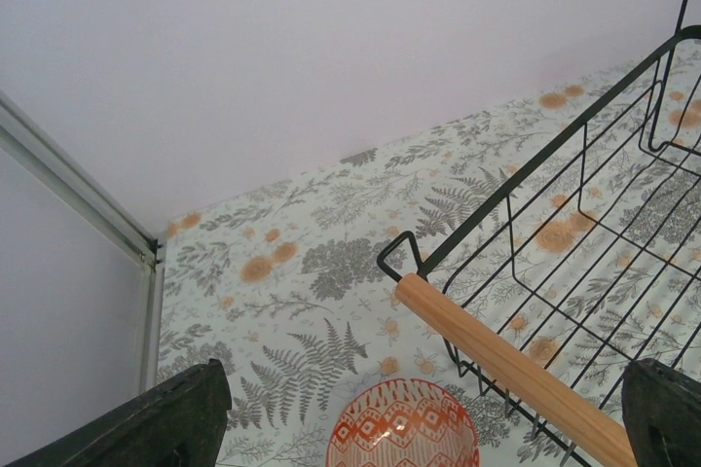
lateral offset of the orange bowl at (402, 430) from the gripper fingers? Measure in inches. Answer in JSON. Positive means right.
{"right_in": -0.6}
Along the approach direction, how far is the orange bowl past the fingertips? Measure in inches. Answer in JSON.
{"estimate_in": 7.4}
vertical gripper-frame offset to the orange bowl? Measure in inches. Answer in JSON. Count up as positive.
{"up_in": -9.5}
